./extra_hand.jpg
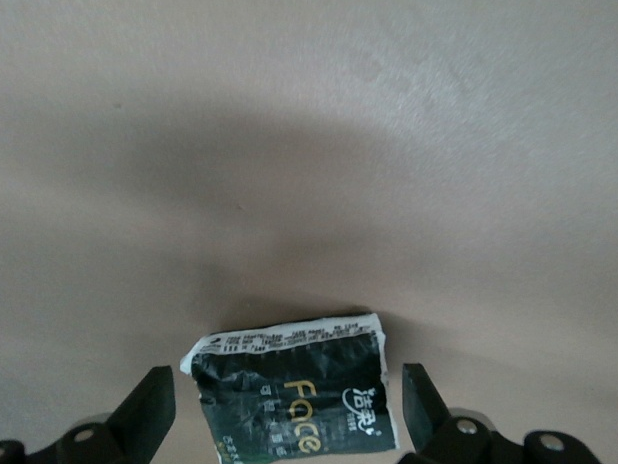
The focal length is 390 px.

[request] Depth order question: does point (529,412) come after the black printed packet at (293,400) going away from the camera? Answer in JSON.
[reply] {"result": true}
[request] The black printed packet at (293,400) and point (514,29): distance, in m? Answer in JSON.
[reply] {"result_m": 0.153}
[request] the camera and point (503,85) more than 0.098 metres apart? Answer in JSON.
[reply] {"result": true}
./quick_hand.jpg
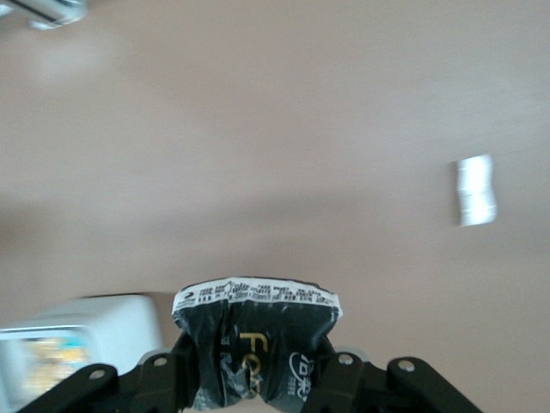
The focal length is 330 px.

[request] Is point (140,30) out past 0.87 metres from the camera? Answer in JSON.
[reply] {"result": false}
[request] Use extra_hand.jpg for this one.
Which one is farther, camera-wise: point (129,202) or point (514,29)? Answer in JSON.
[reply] {"result": "point (129,202)"}
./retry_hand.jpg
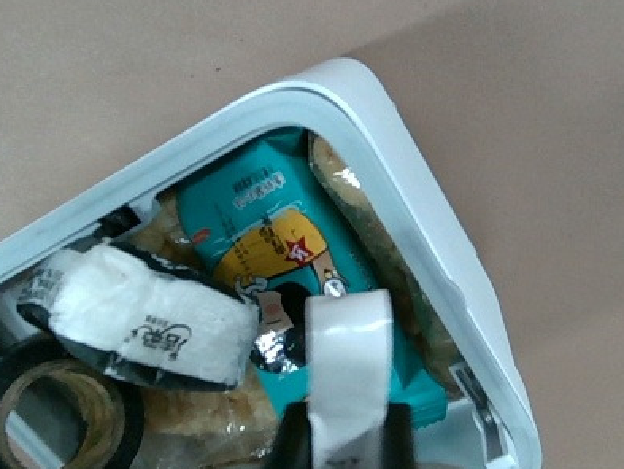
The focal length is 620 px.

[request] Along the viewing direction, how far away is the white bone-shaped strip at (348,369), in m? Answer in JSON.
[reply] {"result_m": 0.144}
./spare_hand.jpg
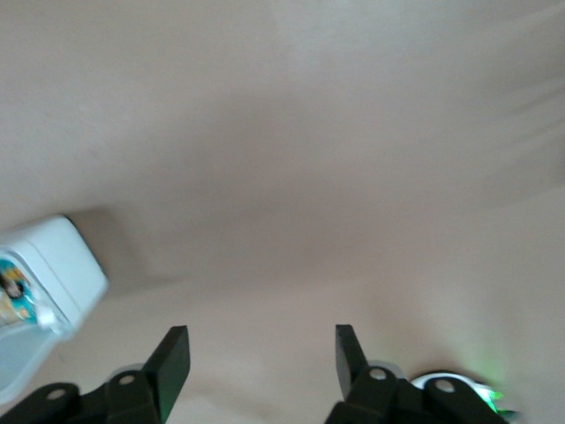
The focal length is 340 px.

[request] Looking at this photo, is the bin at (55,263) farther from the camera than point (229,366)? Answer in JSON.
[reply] {"result": false}
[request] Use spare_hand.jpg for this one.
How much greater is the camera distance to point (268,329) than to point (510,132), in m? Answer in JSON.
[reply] {"result_m": 0.157}
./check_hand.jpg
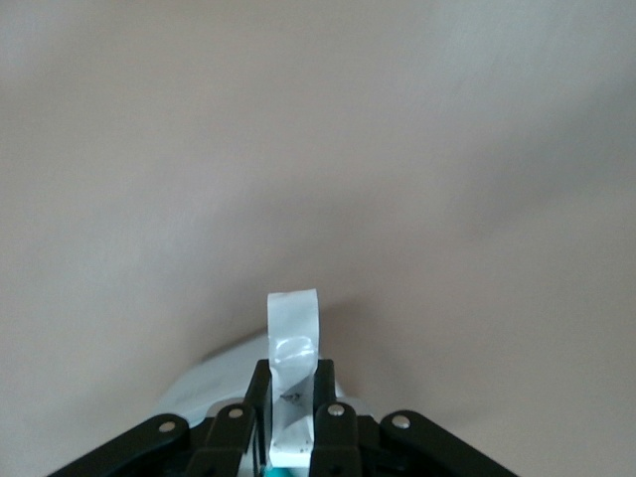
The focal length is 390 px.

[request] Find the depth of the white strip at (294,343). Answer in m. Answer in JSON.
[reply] {"result_m": 0.146}
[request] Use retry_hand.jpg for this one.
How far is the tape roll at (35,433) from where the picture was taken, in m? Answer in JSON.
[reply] {"result_m": 0.213}
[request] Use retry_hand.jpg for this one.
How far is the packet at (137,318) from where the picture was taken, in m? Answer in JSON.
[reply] {"result_m": 0.179}
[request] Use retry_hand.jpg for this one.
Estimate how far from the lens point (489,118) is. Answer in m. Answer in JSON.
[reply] {"result_m": 0.265}
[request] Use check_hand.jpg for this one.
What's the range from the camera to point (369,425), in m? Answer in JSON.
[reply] {"result_m": 0.118}
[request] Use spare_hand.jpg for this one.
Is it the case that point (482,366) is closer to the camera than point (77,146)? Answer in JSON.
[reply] {"result": false}
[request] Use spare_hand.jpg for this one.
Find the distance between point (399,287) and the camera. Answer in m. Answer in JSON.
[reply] {"result_m": 0.575}
